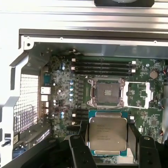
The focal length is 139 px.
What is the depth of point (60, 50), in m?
0.303
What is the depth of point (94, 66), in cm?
35.2
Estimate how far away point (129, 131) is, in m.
0.150
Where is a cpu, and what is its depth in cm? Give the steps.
Location: (107, 134)
Endpoints: (107, 111), (107, 155)
Size in the image = 155 - 111 = 44 px
Real size ~ 5.1 cm
Distance = focal length * real size / size in the image = 139 * 5.1 / 44 = 16.1 cm
